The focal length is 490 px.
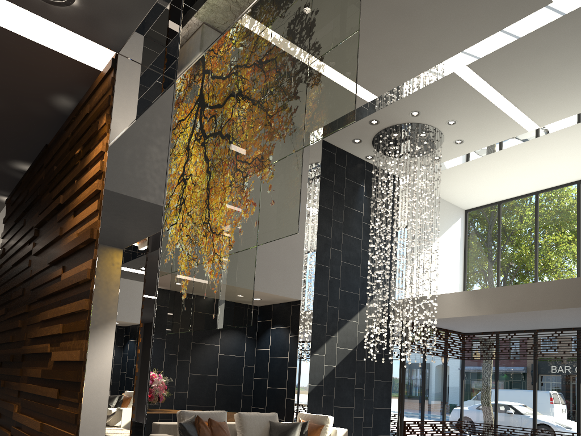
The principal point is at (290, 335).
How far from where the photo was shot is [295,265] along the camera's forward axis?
28.6 feet

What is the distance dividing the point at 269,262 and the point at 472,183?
5.42 meters

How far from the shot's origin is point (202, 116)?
4.35 meters

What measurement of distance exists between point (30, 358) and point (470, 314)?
8.14 metres

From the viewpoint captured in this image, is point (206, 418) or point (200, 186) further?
point (206, 418)

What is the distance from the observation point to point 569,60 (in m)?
6.73

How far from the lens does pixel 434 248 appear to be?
11.5 metres

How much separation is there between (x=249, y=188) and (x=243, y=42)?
4.30 feet

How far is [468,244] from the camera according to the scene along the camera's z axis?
1220 cm

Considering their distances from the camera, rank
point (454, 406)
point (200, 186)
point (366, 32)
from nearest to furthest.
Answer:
point (200, 186), point (366, 32), point (454, 406)

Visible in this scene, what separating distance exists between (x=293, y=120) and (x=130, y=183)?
55.1 inches

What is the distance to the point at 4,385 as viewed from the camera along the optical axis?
3529 mm

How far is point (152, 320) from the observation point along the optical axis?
241cm

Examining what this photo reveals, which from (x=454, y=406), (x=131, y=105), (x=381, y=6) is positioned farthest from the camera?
(x=454, y=406)

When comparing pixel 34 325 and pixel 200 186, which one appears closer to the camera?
pixel 34 325

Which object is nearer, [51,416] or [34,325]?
[51,416]

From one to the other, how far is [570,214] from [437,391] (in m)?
4.71

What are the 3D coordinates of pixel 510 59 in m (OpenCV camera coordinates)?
(3.05, -3.82, 6.79)

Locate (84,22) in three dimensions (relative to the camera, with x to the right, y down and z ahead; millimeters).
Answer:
(-910, -1384, 2164)

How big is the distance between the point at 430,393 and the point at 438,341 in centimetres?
121

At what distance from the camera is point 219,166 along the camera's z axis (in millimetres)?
4002

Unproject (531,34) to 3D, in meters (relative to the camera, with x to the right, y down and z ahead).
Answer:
(3.10, -3.87, 6.30)

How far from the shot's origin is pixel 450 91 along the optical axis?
7.58 meters
